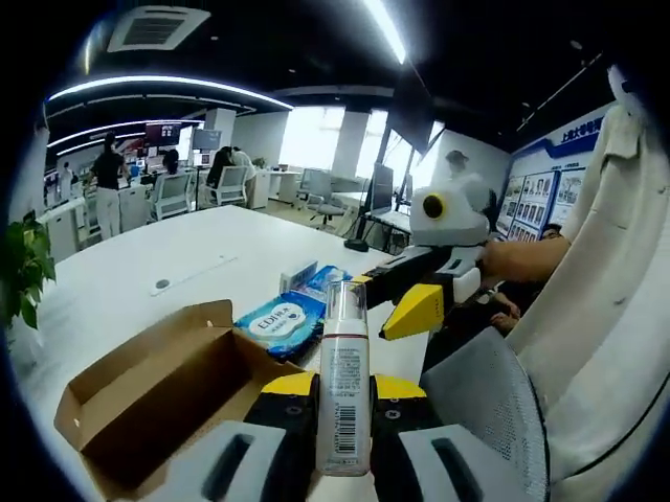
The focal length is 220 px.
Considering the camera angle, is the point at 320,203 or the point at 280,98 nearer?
the point at 320,203

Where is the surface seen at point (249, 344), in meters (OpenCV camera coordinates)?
(-0.119, 0.089, 0.247)

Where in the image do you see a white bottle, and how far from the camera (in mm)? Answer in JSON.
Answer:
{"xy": [343, 349], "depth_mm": 114}

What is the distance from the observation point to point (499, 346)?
0.837ft

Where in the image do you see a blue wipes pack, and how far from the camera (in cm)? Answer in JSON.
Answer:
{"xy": [277, 320], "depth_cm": 36.1}

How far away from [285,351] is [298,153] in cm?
514.6

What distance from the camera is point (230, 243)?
0.684 meters

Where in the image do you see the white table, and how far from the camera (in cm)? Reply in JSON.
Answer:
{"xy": [187, 245], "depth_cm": 61.1}

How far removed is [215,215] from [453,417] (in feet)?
3.769

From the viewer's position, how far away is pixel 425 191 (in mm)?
197

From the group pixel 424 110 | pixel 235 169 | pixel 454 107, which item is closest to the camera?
pixel 424 110

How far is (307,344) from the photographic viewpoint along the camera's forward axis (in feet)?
1.242

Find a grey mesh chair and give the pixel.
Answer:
(488, 407)

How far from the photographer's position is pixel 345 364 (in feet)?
0.362

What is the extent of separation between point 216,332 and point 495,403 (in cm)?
38.9

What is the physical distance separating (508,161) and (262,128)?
5599 millimetres

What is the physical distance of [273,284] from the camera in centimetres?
52.7

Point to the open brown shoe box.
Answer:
[158, 392]

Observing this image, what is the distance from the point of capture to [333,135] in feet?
13.533

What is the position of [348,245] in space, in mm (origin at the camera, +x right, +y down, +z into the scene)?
(10, -109, 854)

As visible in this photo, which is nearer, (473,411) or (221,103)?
(473,411)

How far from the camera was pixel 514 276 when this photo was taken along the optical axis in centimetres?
22.6
